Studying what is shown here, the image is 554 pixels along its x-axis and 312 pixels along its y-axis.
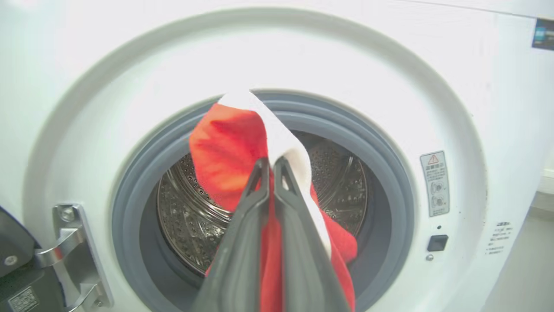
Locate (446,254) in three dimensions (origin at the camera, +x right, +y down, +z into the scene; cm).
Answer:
(21.8, 13.2, 26.1)

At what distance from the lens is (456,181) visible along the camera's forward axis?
23.0cm

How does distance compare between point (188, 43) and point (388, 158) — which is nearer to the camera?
point (188, 43)

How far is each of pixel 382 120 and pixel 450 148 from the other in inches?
3.30

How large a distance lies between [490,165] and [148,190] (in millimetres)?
349

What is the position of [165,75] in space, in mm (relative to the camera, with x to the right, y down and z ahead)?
(-94, -64, 182)

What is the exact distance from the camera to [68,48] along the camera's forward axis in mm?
158

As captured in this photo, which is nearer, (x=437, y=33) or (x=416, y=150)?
(x=437, y=33)

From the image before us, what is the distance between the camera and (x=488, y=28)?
0.570 ft

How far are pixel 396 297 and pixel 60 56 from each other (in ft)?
1.471

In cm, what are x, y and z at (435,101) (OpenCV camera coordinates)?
(14.9, -4.5, 19.4)

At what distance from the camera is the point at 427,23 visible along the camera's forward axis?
0.558 feet

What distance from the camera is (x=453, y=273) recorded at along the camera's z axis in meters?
0.260

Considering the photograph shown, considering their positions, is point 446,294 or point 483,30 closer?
point 483,30

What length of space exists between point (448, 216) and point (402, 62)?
0.635 ft

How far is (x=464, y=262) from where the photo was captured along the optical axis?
0.250 m

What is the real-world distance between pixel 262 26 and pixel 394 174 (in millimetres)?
195

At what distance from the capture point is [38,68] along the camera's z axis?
0.522 ft

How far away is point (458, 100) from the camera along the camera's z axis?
0.187m

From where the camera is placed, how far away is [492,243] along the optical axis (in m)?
0.240

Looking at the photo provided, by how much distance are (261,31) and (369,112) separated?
0.122m
